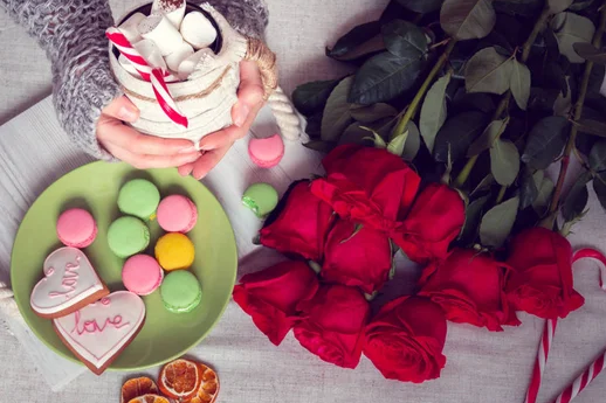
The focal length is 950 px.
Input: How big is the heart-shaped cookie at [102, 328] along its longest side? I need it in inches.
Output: About 4 in.
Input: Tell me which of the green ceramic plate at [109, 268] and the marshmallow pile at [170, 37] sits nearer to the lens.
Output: The marshmallow pile.
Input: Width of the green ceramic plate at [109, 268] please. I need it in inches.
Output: About 9 in.
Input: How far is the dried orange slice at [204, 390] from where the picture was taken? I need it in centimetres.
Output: About 104 cm.
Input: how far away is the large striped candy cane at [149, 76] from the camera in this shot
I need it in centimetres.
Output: About 74 cm.
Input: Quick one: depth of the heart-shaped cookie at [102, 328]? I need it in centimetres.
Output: About 99 cm.
